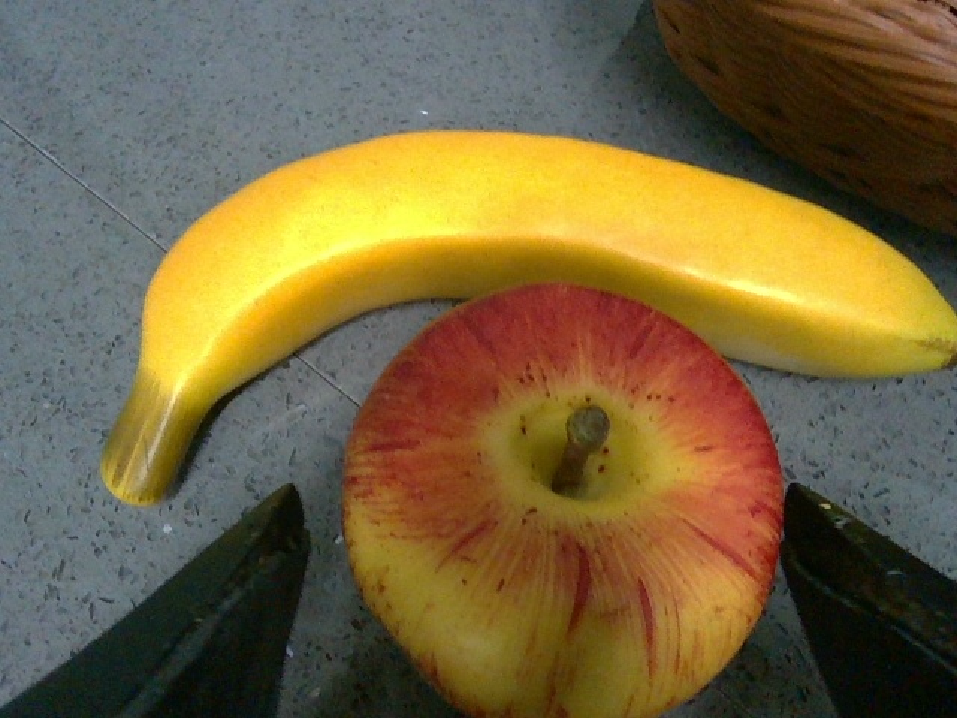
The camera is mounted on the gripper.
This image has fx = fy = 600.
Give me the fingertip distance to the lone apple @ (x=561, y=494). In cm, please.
1.8 cm, roughly.
